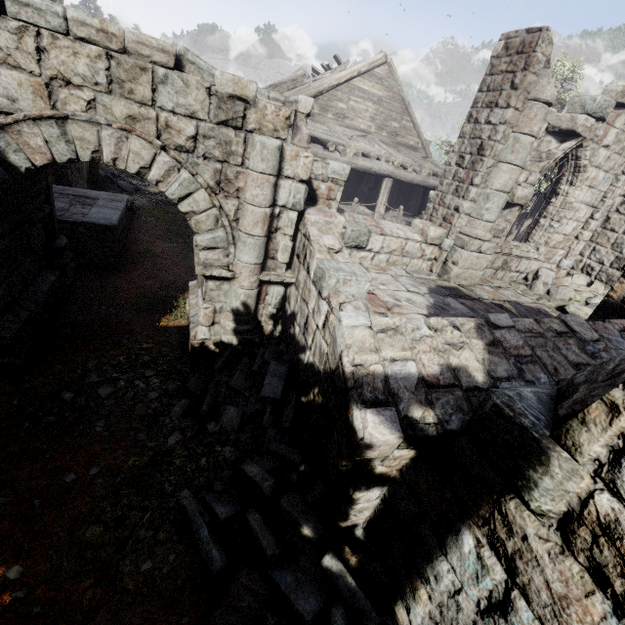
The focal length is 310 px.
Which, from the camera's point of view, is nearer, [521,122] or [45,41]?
[45,41]

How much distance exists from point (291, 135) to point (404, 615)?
20.1 feet

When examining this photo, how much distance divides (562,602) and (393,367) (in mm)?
1721

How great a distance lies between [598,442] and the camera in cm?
163

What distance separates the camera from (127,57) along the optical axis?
391 cm

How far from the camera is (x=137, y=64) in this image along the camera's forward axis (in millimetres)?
3979

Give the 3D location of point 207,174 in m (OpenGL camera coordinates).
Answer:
(-1.64, 2.16, -4.88)

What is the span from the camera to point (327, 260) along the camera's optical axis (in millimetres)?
5125

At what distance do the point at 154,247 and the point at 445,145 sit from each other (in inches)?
911

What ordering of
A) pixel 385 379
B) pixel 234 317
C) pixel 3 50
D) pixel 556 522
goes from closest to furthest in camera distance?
1. pixel 556 522
2. pixel 385 379
3. pixel 3 50
4. pixel 234 317

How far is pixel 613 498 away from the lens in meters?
1.57

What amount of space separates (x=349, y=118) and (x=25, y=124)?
42.8 ft

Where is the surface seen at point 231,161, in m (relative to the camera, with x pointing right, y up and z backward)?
(-1.26, 2.37, -4.90)

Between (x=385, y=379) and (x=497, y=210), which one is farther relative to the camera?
(x=497, y=210)

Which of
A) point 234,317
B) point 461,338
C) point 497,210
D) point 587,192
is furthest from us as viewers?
point 587,192

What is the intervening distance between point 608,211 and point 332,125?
413 inches

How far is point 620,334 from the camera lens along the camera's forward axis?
142 inches

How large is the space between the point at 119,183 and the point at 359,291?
59.3ft

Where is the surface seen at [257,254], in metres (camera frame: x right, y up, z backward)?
(-0.98, 1.03, -5.56)

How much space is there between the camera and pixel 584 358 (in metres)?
3.27

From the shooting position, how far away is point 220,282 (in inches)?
232

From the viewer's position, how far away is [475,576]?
2246mm

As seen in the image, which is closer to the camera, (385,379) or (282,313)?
(385,379)
